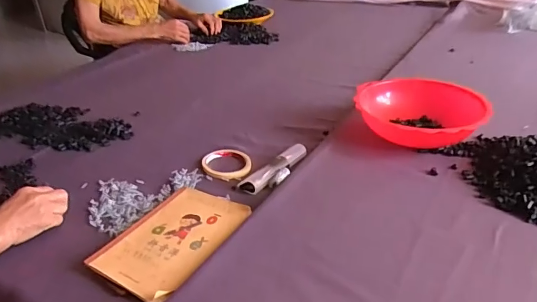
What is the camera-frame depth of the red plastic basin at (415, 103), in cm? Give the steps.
Opposite edges: (354, 106), (492, 106)
True size across the view ≈ 27.6 cm
Apparent size = 492 - 354 = 138 px
Focal length ≈ 420 px
Depth = focal length · true size / apparent size = 420 · 27.6 / 138 = 84.0 cm
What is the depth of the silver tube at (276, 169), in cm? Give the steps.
Opposite edges: (245, 192), (306, 149)
True size across the view ≈ 13.8 cm
Apparent size = √((306 - 245)² + (192 - 149)²) = 75 px
Depth = focal length · true size / apparent size = 420 · 13.8 / 75 = 77.3 cm
